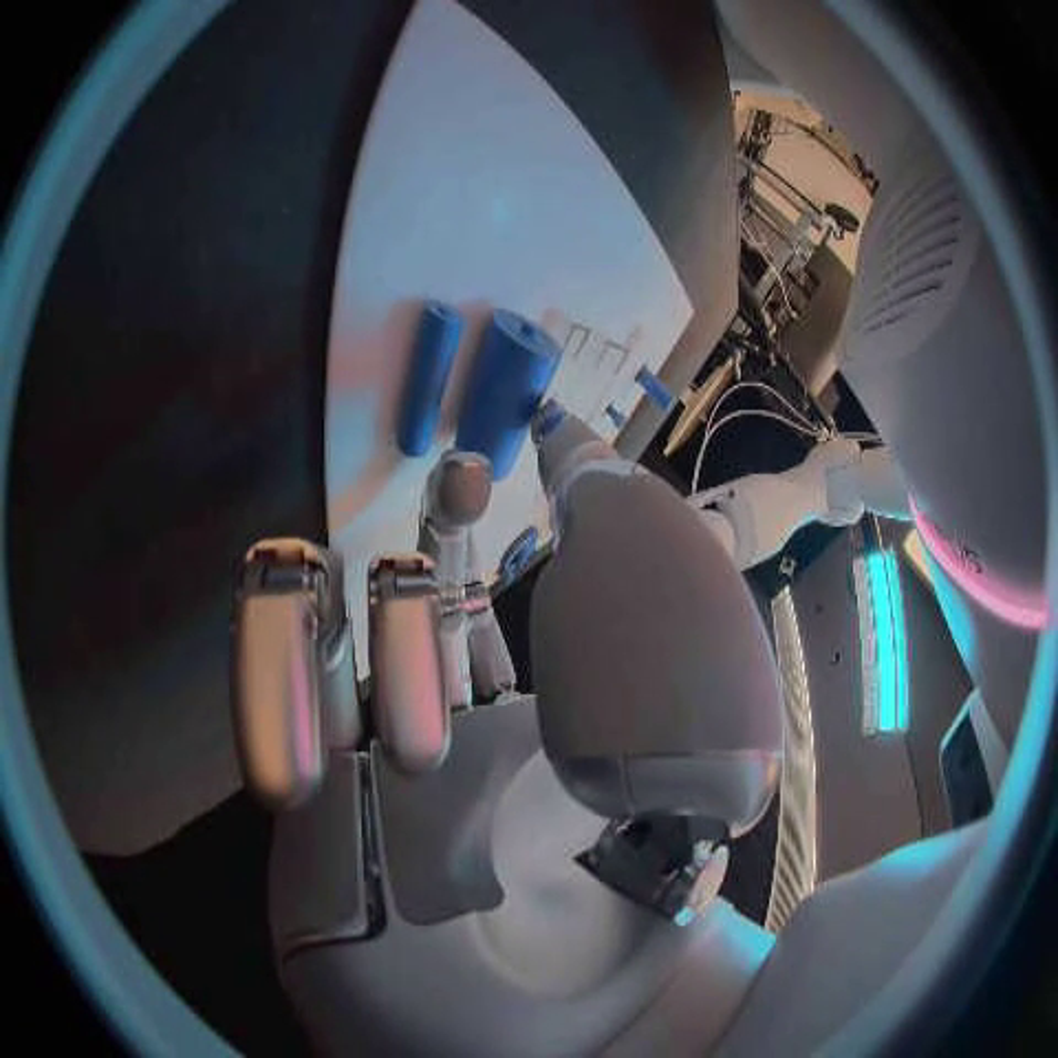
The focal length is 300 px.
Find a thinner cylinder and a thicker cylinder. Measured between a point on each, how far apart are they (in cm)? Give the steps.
Thinner cylinder: at (430, 375), depth: about 9.6 cm
Thicker cylinder: at (510, 386), depth: about 11.4 cm
Difference in the image plane: about 2.7 cm
Depth difference = 11.4 - 9.6 = 1.8 cm
Straight-line distance = sqrt(difference in the image plane^2 + depth difference^2) = sqrt(2.7^2 + 1.8^2) = 3.2 cm
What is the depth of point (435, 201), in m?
0.068
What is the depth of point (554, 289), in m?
0.130
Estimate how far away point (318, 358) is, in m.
0.078
